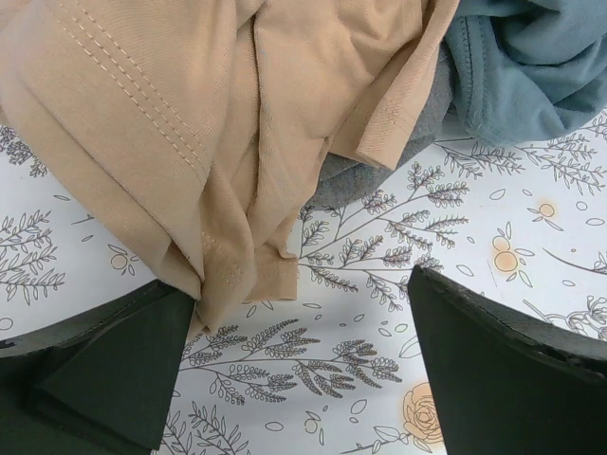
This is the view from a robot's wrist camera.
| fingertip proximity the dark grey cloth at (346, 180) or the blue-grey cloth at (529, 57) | dark grey cloth |
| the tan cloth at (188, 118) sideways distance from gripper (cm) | left by 3 |
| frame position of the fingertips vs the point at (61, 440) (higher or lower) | higher |
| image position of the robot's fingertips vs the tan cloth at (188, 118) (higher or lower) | lower |
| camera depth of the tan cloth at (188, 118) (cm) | 9 |
